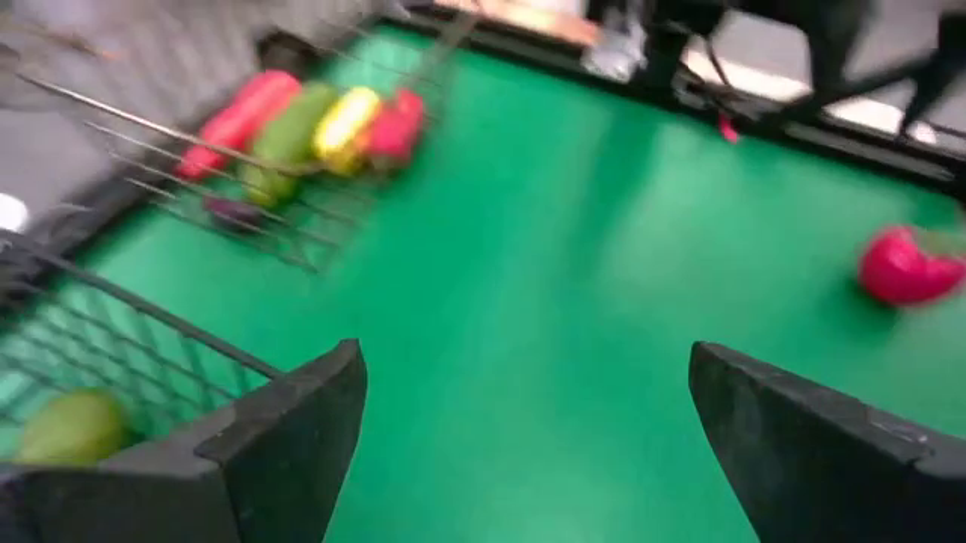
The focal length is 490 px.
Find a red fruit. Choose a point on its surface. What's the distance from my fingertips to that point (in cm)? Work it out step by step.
Where the fingertips would meet: pixel (532, 361), depth ≈ 11.0 cm
Red fruit: pixel (907, 276), depth ≈ 37.8 cm
Ahead = object depth − fingertip depth = 37.8 − 11.0 = 26.8 cm
Right of the fingertips ≈ 31.8 cm
Down from the fingertips ≈ -1.9 cm
Straight-line distance = √(ahead² + right² + down²) = √(26.8² + 31.8² + (-1.9)²) = 41.6 cm
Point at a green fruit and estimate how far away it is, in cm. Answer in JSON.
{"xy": [79, 429], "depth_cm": 24.6}
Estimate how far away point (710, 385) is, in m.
0.10
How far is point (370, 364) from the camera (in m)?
0.33
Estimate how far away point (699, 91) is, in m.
0.58
